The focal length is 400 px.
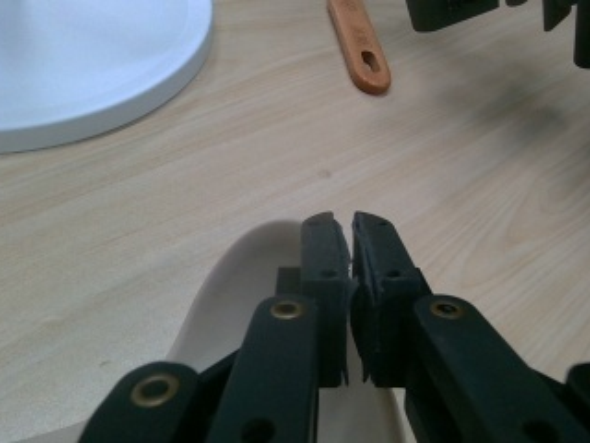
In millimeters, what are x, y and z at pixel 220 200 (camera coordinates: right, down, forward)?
(-32, -9, 173)

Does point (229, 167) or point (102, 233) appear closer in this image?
point (102, 233)

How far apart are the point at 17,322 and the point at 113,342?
3.1cm

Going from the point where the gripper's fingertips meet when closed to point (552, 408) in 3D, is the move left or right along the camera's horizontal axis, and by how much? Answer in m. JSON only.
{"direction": "right", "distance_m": 0.019}

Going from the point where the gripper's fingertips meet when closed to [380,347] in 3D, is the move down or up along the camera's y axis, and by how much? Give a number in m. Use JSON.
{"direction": "down", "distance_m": 0.018}

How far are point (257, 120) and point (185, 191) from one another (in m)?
0.056

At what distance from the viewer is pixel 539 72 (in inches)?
11.51

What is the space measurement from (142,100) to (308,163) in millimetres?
82

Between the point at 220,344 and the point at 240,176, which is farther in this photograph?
the point at 240,176

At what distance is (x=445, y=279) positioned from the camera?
0.176 metres

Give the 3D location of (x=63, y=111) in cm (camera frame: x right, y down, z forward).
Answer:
(-9.6, -4.6, 16.8)

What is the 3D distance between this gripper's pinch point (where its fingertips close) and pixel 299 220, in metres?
0.066

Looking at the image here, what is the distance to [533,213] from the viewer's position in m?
0.211

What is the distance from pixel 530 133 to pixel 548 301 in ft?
0.391

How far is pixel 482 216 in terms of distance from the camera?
201mm

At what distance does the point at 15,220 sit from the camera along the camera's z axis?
15.0cm

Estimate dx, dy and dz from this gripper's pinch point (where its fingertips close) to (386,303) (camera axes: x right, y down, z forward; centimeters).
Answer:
(0.4, 0.9, -3.7)

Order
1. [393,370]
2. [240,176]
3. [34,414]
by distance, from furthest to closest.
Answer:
[240,176]
[34,414]
[393,370]

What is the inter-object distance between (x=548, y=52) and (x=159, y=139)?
0.313 meters

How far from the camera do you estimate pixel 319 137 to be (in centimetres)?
20.6

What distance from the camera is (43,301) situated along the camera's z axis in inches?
5.40

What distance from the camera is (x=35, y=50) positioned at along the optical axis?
0.600ft

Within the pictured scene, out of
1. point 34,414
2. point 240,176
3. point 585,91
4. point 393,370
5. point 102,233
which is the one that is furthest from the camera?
point 585,91

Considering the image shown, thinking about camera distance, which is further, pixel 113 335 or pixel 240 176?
pixel 240 176

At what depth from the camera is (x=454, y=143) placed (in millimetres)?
227

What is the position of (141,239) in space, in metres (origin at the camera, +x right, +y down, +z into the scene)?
(-0.060, 0.007, 0.156)

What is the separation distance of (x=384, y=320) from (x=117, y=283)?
0.351 feet
